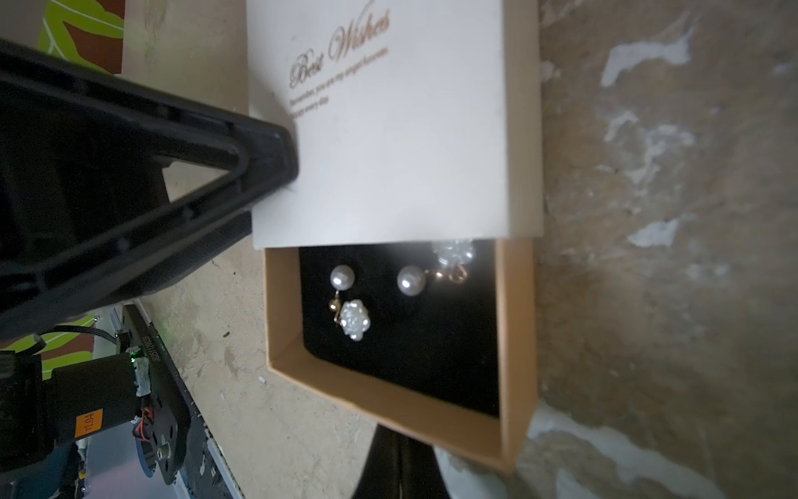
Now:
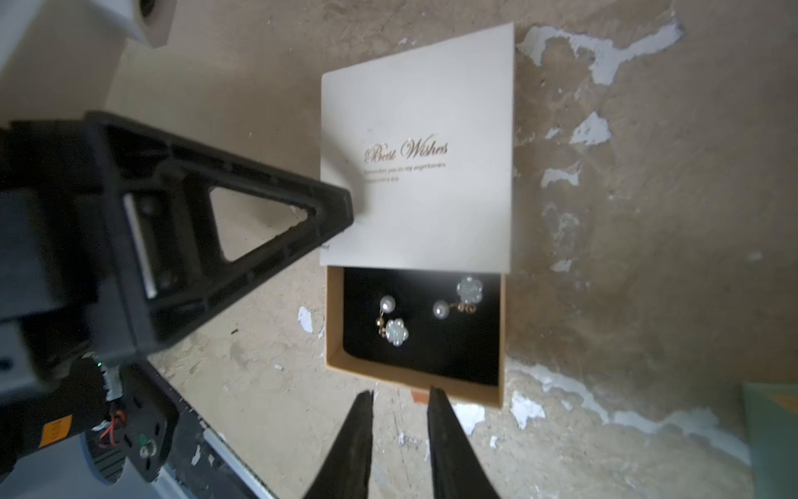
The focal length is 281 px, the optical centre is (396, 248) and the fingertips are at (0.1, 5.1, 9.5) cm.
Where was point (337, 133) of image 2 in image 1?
[260, 60]
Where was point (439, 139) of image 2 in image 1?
[376, 8]
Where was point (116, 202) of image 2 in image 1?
out of view
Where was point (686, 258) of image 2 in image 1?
out of view
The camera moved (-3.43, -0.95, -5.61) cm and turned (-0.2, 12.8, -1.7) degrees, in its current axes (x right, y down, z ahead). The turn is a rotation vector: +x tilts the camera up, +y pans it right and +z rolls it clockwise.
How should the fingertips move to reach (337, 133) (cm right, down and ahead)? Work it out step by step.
In image 1: (260, 60)
Lens distortion: small
With the camera's turn undone = (260, 60) rotated by (0.2, -12.8, 1.7) degrees = (178, 25)
Shift in x = 178 − 337 = -159 px
Pixels from centre = 178 − 396 = -218 px
Depth = (focal length × move right − pixels from centre × move ahead) ÷ shift = (281 × (-3.43) − (-218) × (-5.61)) ÷ (-159) = (-963.83 − 1222.98) ÷ (-159) = -2186.81 ÷ (-159) = 13.8 cm
Right of the camera ≈ -2.9 cm
Down from the camera ≈ -5.3 cm
From the fingertips = (right, down, depth) − fingertips = (-2.9, -5.3, 13.8) − (0.1, 5.1, 9.5) = (-3.0, -10.4, 4.3) cm
Would the fingertips close on that exact spot? no
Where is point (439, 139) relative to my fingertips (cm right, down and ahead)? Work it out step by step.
In image 1: (376, 8)
Lens distortion: small
With the camera's turn undone = (376, 8) rotated by (0.2, -12.8, 1.7) degrees = (318, -5)
Shift in y = -5 − 139 = -144 px
Pixels from centre = -5 − 248 = -253 px
Depth = (focal length × move down − pixels from centre × move ahead) ÷ shift = (281 × (-0.95) − (-253) × (-5.61)) ÷ (-144) = (-266.95 − 1419.33) ÷ (-144) = -1686.28 ÷ (-144) = 11.7 cm
Right of the camera ≈ 1.8 cm
Down from the camera ≈ -4.3 cm
From the fingertips = (right, down, depth) − fingertips = (1.8, -4.3, 11.7) − (0.1, 5.1, 9.5) = (1.7, -9.4, 2.2) cm
Would the fingertips close on that exact spot? no
